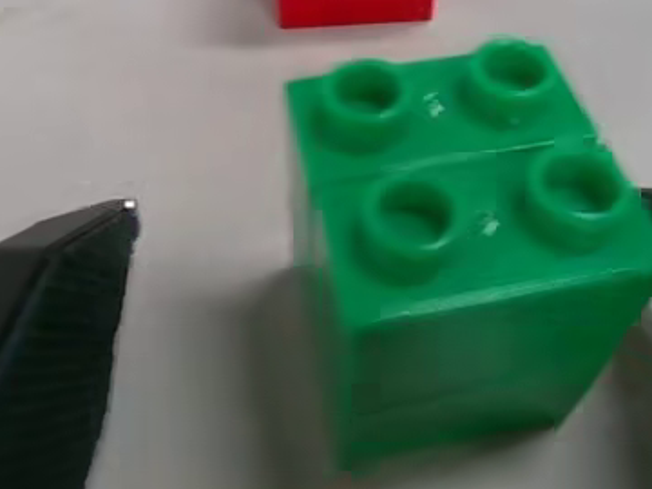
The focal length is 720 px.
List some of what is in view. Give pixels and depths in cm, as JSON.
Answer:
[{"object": "green cube", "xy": [468, 236], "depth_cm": 7.1}]

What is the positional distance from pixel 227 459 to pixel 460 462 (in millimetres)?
28

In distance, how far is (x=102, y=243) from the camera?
0.088 metres

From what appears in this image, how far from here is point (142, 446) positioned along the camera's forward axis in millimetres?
87

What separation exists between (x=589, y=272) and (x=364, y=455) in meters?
0.036

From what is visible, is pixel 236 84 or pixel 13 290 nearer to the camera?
pixel 13 290

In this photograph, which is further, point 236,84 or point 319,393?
point 236,84

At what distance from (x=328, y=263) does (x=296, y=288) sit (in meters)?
0.031

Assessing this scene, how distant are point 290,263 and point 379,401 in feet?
0.101

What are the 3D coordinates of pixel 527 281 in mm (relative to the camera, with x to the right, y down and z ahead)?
(19, 3, 69)

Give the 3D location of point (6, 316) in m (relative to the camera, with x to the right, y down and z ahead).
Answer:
(-0.029, 0.006, 0.065)

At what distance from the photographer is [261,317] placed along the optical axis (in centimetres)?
9.8

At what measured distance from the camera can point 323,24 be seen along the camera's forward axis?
5.34 inches

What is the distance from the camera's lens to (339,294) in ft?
0.222

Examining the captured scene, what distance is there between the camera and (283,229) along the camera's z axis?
0.349 feet

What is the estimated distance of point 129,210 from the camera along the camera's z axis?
100 millimetres

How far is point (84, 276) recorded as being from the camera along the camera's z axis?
0.081 meters
